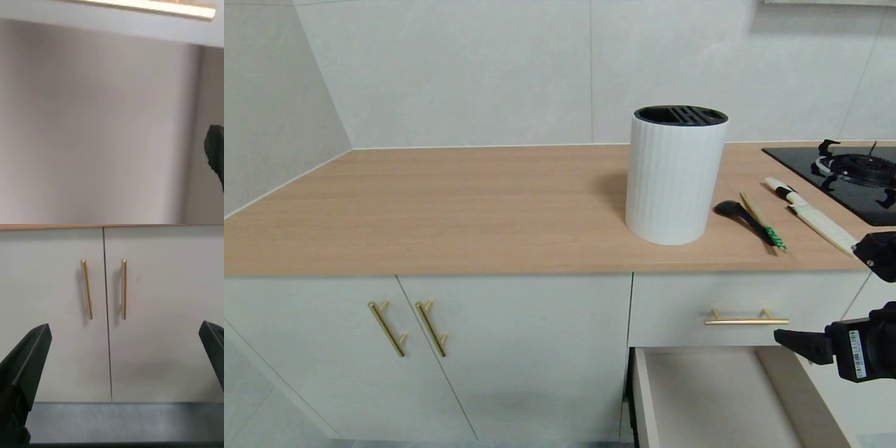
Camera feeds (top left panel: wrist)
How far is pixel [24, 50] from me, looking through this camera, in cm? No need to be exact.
51 cm
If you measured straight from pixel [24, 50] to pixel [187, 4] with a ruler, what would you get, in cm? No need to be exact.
29 cm
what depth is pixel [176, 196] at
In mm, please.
499 mm
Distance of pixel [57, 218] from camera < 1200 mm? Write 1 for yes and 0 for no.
1
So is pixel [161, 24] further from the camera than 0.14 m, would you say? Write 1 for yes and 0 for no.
1
